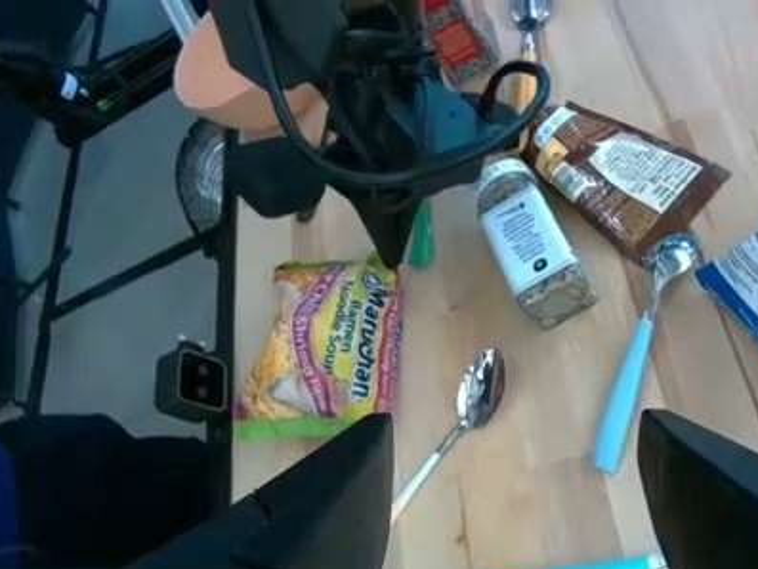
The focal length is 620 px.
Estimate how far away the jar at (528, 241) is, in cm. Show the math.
Actual size: about 4.1 cm
Endpoints: (497, 258), (558, 226)
Size in the image = sqrt((558 - 497)^2 + (258 - 226)^2) = 69 px
Depth = focal length * actual size / size in the image = 620 * 4.1 / 69 = 36.8 cm
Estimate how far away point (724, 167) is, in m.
0.385
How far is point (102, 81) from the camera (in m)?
0.762
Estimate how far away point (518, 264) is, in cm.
37.5
